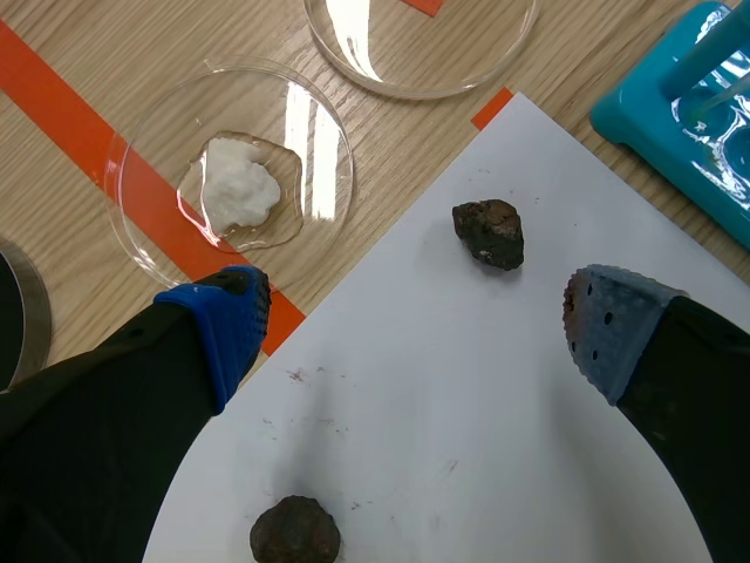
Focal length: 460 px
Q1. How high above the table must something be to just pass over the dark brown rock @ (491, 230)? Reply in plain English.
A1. Its top is 22 mm up.

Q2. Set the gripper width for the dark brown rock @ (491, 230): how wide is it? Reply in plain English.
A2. Something like 20 mm.

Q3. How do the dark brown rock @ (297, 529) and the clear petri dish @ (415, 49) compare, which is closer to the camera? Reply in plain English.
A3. Should be the dark brown rock.

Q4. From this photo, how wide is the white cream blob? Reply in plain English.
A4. Something like 24 mm.

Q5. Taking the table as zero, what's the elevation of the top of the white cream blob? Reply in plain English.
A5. It reaches 16 mm.

